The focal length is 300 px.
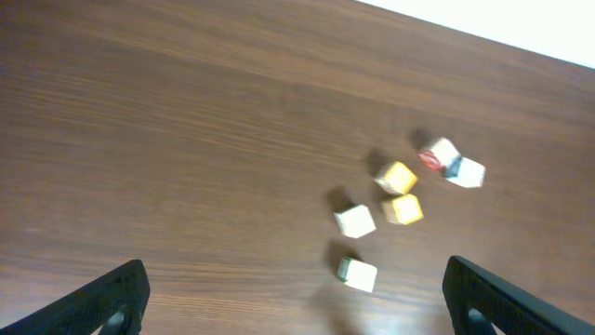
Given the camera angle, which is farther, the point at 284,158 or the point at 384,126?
the point at 384,126

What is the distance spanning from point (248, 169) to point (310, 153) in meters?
0.08

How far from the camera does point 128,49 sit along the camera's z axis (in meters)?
0.36

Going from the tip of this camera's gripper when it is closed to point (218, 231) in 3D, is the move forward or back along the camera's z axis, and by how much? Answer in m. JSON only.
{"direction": "forward", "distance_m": 0.259}

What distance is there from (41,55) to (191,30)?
16.9cm

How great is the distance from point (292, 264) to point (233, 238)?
0.08 metres

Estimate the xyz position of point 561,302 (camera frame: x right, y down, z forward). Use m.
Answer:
(0.390, 0.199, 0.443)

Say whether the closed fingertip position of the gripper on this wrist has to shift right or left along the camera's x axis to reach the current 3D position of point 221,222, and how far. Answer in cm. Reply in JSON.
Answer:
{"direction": "left", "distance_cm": 9.0}

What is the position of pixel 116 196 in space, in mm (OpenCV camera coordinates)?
(-204, 32, 336)

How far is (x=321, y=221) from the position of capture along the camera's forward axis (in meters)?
0.38

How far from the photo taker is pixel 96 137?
34.1cm

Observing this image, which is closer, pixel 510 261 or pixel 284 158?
pixel 284 158

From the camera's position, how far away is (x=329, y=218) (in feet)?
1.26

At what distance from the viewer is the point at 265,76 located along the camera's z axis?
39.5 centimetres

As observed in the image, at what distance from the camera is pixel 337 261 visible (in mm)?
379

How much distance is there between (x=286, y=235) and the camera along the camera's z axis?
1.215 feet

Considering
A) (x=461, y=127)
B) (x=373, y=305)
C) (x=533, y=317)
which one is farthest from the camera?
(x=461, y=127)

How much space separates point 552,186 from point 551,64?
0.688ft

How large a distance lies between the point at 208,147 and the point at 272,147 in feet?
0.26

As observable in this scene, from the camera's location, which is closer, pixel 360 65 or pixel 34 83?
pixel 34 83

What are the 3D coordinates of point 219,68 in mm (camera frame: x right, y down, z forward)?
(-100, -127, 383)

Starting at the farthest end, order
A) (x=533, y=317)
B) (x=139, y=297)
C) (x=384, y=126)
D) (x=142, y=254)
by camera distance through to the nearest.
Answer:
(x=384, y=126) > (x=142, y=254) > (x=139, y=297) > (x=533, y=317)

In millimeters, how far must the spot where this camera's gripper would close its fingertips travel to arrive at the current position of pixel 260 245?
276

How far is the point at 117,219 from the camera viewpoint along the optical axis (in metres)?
0.33

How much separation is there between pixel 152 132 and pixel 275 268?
0.22 metres

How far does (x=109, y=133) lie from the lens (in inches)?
13.55

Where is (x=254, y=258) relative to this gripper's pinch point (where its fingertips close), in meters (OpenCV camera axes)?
(-0.052, 0.073, 0.263)
